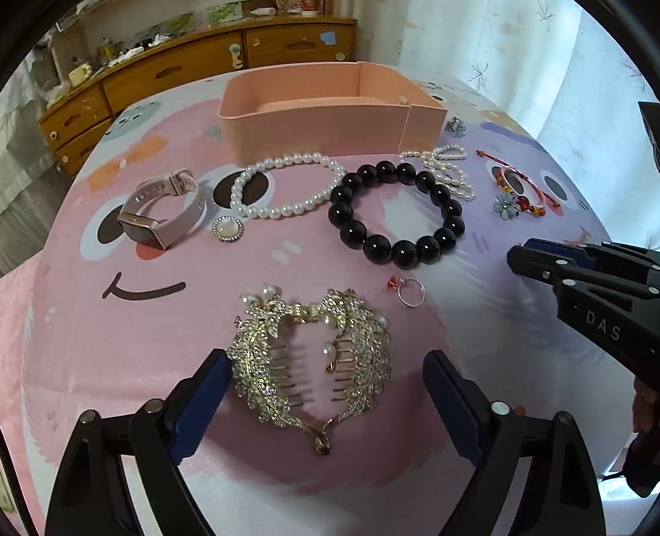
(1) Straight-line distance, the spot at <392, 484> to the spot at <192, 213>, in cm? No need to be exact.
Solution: 19 cm
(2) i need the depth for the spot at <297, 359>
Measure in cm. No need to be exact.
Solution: 12 cm
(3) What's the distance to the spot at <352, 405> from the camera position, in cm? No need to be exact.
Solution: 11 cm
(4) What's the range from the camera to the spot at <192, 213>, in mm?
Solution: 148 mm
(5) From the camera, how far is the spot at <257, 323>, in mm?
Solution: 118 mm
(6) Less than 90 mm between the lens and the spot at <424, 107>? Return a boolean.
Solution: false
